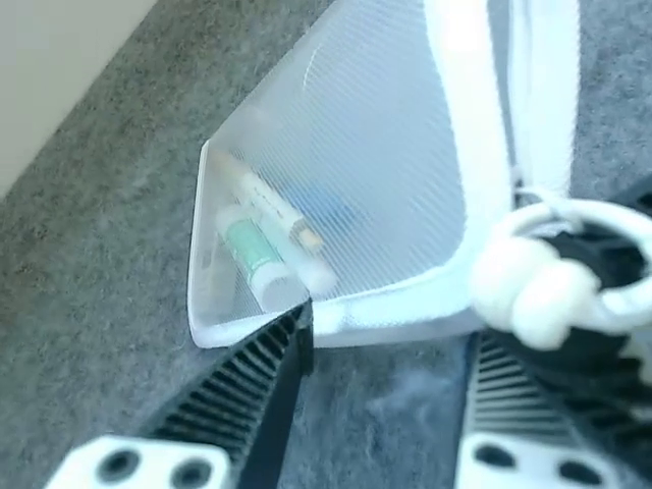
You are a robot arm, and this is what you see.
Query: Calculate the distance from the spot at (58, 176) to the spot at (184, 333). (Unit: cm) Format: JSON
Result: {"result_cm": 18.2}
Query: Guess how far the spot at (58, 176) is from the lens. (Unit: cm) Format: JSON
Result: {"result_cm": 35.4}
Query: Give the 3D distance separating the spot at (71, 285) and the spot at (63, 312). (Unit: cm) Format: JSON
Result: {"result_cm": 1.8}
